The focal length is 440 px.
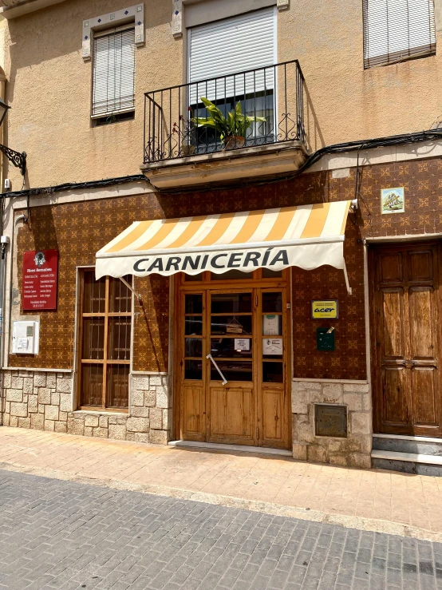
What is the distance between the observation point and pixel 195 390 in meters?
6.93

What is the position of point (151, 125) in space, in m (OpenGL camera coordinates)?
(-1.17, 2.87, -7.41)

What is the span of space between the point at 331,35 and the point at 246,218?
117 inches

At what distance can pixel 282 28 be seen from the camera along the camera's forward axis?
669 cm

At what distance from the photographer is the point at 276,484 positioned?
520 centimetres

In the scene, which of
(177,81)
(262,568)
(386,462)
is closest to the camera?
(262,568)

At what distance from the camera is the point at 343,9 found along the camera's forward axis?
20.9ft

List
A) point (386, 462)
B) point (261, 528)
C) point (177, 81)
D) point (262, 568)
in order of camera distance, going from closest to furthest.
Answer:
point (262, 568)
point (261, 528)
point (386, 462)
point (177, 81)

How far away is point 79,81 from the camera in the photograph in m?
8.10

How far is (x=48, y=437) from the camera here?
24.0ft

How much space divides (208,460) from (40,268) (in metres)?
4.55

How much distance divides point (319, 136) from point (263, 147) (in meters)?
0.91

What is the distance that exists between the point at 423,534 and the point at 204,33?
769cm

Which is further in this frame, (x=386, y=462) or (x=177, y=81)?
(x=177, y=81)

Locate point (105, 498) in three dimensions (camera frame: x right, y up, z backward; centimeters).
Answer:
(-129, -227, -486)

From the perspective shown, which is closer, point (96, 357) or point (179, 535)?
point (179, 535)

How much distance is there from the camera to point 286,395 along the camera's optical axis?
6426 mm

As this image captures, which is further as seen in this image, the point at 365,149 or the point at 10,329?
the point at 10,329

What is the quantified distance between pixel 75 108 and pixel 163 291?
3.98m

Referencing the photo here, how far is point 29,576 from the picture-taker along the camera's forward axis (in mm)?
3326

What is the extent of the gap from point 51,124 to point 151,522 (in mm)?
7176

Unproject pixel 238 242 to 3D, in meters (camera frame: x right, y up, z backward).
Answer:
(0.23, 0.67, -5.53)

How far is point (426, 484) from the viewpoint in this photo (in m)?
5.18
